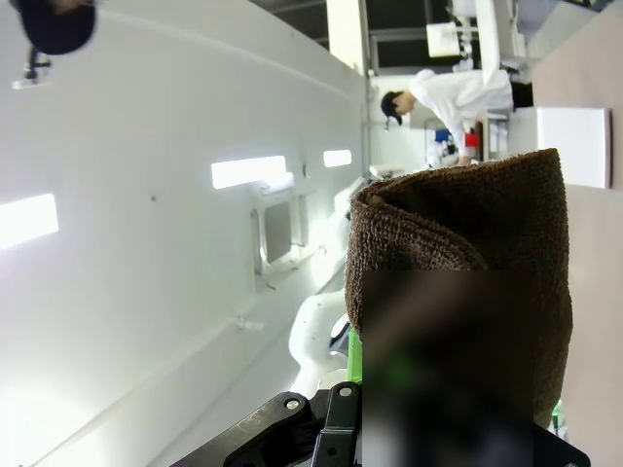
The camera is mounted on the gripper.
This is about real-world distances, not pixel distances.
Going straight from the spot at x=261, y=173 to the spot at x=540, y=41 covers 2.84 m.
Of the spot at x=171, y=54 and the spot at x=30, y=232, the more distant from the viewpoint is the spot at x=171, y=54.
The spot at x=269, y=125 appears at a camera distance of 2.90 m.
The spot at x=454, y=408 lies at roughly 0.08 m from the camera.
